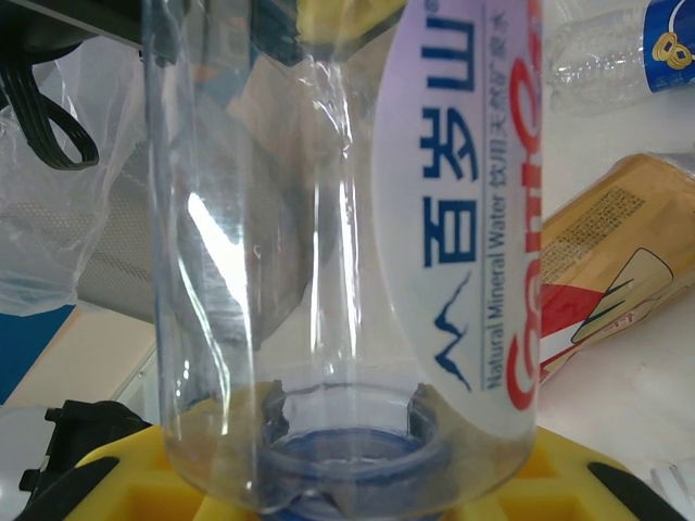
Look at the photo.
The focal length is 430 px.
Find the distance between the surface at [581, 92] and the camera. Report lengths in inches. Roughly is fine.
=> That's 11 in.
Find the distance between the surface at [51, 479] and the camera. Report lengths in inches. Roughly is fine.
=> That's 11 in.
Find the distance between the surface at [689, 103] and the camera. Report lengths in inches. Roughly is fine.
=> That's 10 in.
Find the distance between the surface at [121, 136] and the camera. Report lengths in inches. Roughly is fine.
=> That's 12 in.
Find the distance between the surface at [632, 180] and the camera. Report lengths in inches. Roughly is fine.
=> That's 8 in.
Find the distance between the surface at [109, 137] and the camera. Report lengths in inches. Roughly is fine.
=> That's 12 in.
